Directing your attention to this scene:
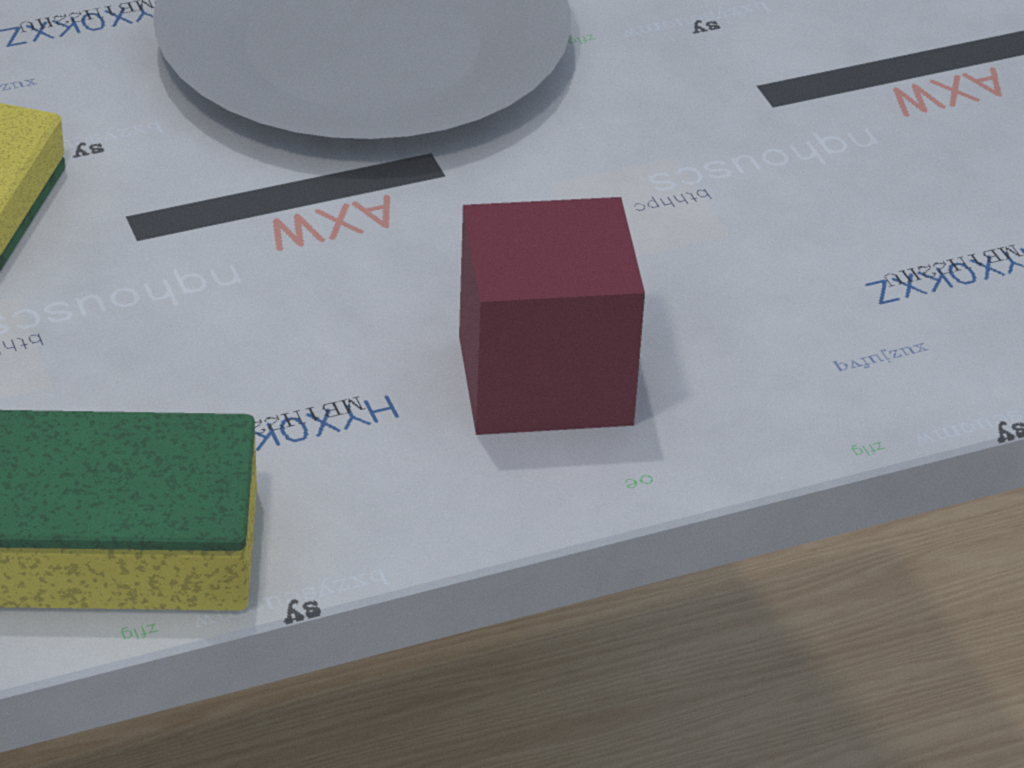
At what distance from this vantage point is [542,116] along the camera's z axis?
1.234 metres

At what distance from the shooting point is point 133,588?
1001mm

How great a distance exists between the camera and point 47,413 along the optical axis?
103.1 centimetres

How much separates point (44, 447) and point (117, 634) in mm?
71

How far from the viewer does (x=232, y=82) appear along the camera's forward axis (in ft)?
4.016

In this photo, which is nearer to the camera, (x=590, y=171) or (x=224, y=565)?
(x=224, y=565)

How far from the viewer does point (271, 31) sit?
126.7 centimetres

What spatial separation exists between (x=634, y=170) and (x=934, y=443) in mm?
195

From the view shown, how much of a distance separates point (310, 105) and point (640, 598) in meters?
0.896

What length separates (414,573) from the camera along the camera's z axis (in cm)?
102.8

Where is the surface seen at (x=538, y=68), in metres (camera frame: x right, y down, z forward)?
(0.011, -0.133, 1.231)

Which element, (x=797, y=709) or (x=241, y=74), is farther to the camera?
(x=797, y=709)

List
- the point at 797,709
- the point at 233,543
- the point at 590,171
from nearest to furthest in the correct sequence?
the point at 233,543 → the point at 590,171 → the point at 797,709

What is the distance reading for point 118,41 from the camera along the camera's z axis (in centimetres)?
126.4

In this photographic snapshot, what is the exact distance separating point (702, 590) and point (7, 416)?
1.094 metres

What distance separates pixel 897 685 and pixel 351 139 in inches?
35.83

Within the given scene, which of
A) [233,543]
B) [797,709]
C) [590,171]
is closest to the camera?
[233,543]

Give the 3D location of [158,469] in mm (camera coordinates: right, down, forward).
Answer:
(-122, 30, 1011)

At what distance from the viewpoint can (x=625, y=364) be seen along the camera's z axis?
1069mm

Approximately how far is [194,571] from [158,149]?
269mm

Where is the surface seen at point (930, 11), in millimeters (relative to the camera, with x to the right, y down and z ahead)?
(187, -166, 1303)

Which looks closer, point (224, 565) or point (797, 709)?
point (224, 565)

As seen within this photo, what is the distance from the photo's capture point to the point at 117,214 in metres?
1.174
